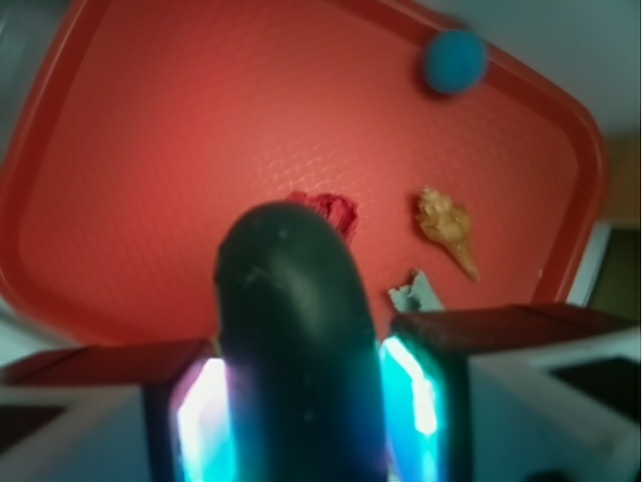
Question: what is distance of point <517, 149> to the camera
Measure in centimetres. No need to be exact. Just the number.
Answer: 24

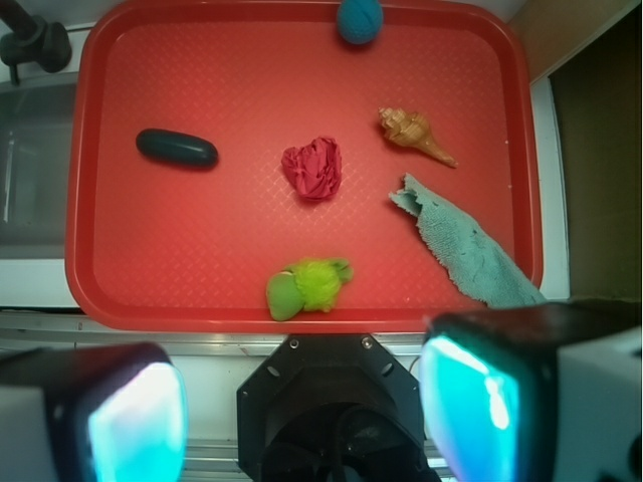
Question: what is distance of the blue crocheted ball seen at <360, 20> to the camera
Measure in centimetres. No need to be exact. Just the number.
Answer: 28

